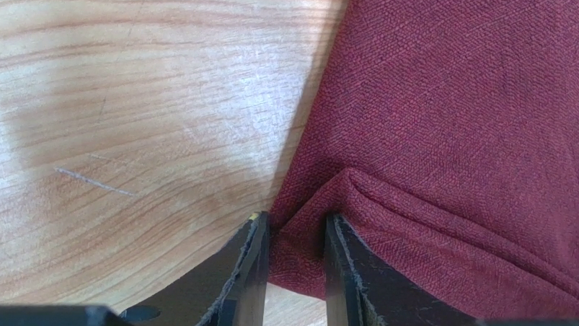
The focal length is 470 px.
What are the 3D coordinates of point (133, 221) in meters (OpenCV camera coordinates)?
(-0.046, 0.017, 0.138)

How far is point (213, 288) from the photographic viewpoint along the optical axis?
8.6 centimetres

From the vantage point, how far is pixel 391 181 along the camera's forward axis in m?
0.168

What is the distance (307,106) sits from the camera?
5.93 inches

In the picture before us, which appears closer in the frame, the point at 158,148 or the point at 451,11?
the point at 158,148

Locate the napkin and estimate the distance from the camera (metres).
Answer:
(523, 85), 0.180 metres

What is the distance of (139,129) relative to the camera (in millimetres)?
132

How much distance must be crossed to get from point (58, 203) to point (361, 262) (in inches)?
3.32

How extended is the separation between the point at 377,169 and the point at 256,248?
0.068 meters

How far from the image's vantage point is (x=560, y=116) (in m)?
0.192

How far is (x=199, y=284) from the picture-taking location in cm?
8.8

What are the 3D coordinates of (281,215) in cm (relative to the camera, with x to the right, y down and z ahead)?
(-0.3, 1.7, 15.3)

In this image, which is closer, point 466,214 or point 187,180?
point 187,180

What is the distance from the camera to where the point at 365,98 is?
15.3 centimetres

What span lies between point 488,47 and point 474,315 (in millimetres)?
112

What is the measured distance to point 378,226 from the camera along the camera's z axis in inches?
6.60

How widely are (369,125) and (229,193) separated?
0.051m
